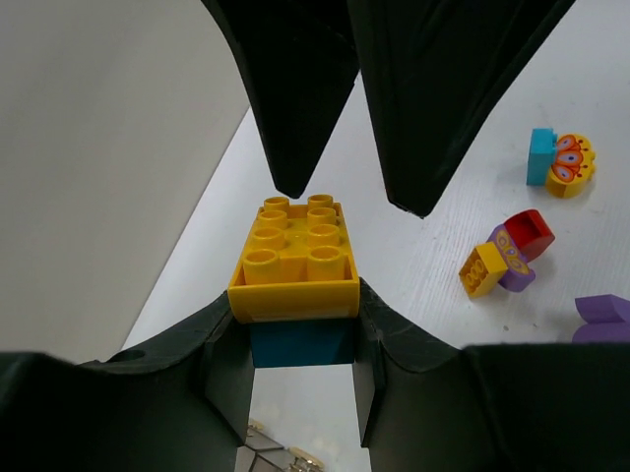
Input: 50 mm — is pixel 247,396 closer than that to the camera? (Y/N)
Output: N.
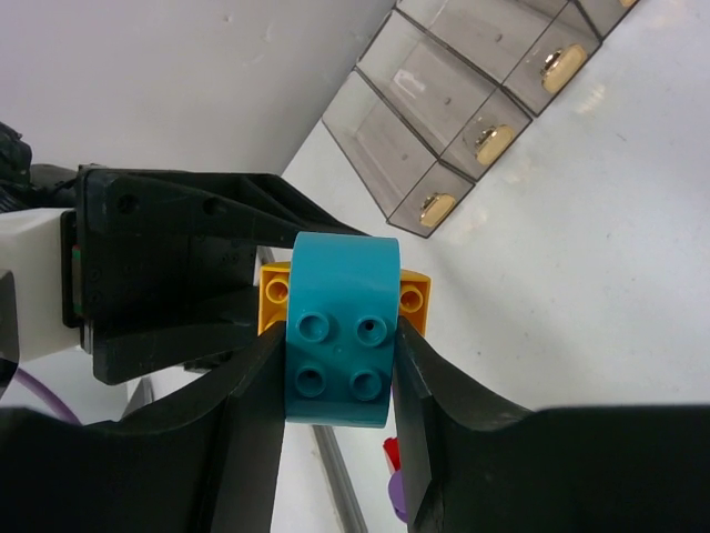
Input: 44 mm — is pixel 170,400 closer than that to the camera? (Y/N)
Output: N.
